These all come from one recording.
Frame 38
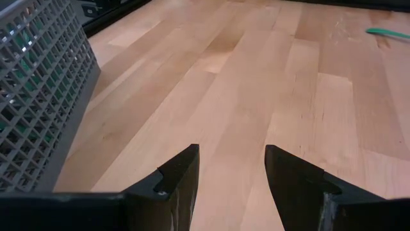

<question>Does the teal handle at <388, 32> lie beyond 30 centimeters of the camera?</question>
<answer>Yep.</answer>
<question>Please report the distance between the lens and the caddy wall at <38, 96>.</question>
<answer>The scene depth at the caddy wall at <38, 96> is 19.7 centimeters.</answer>
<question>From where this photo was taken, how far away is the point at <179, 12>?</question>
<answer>The point at <179, 12> appears at a camera distance of 49.1 centimeters.</answer>
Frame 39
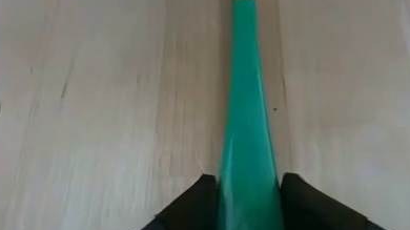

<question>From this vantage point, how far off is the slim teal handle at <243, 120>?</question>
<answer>The range from the camera to the slim teal handle at <243, 120> is 9.8 centimeters.</answer>
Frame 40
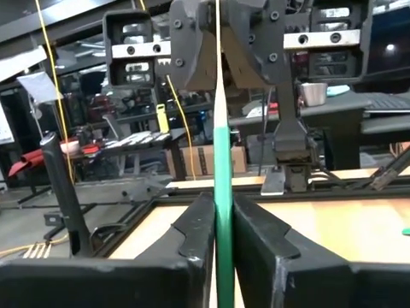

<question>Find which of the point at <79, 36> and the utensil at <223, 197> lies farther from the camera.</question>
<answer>Of the pair the point at <79, 36> and the utensil at <223, 197>, the one farther out is the point at <79, 36>.</answer>
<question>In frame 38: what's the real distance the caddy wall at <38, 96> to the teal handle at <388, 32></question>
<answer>The straight-line distance between the caddy wall at <38, 96> and the teal handle at <388, 32> is 56.0 centimeters.</answer>
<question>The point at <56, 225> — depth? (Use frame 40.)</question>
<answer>The scene depth at the point at <56, 225> is 284.4 centimeters.</answer>
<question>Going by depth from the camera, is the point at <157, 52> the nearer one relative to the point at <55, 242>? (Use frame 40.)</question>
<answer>Yep.</answer>
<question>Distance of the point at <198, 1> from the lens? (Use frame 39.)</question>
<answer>The camera is separated from the point at <198, 1> by 11.8 centimeters.</answer>
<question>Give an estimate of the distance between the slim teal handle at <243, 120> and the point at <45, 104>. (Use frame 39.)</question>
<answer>The 3D distance between the slim teal handle at <243, 120> and the point at <45, 104> comes to 6.1 centimeters.</answer>
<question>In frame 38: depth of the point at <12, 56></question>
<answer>The point at <12, 56> appears at a camera distance of 16.5 centimeters.</answer>
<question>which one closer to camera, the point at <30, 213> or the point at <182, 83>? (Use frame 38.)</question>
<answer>Looking at the point at <30, 213> and the point at <182, 83>, what sits nearer the lens is the point at <30, 213>.</answer>
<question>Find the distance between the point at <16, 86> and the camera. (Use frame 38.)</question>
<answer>The scene depth at the point at <16, 86> is 16.8 centimeters.</answer>
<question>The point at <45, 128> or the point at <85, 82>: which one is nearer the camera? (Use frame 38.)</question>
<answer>In the depth comparison of the point at <45, 128> and the point at <85, 82>, the closer one is the point at <45, 128>.</answer>
